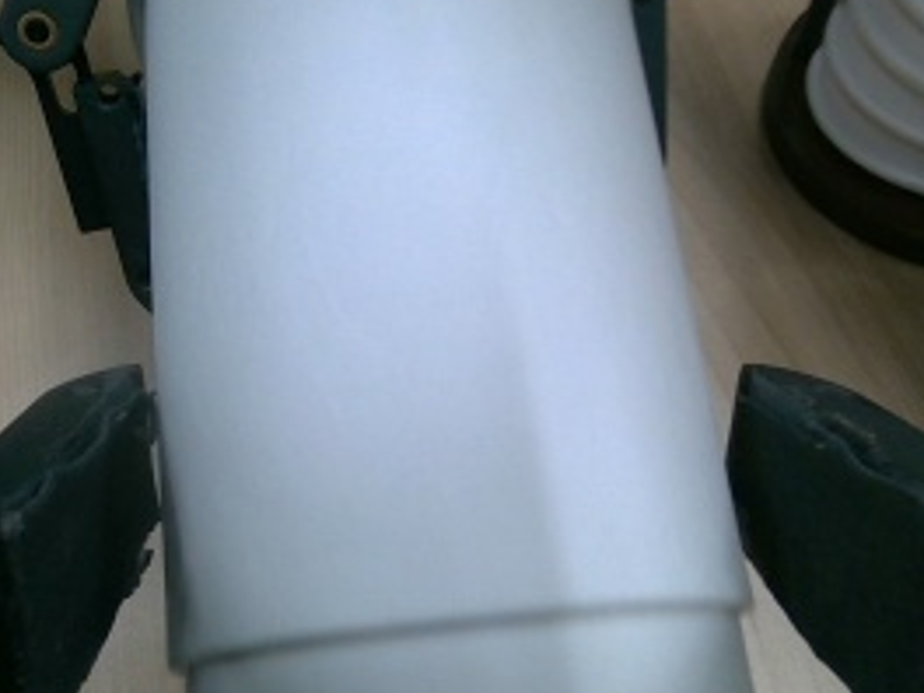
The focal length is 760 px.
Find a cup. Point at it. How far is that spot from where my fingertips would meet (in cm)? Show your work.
Where the fingertips would meet: pixel (436, 425), depth ~ 11.2 cm
Cup: pixel (425, 351), depth ~ 7.1 cm
Forward = object depth - fingertip depth = 7.1 - 11.2 = -4.1 cm
Right of the fingertips ~ -0.4 cm
Down from the fingertips ~ -1.0 cm
Total distance = sqrt(forward**2 + right**2 + down**2) = sqrt((-4.1)**2 + (-0.4)**2 + (-1.0)**2) = 4.2 cm
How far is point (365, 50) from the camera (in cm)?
7.7
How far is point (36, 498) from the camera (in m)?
0.07
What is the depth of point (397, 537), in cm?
6.7
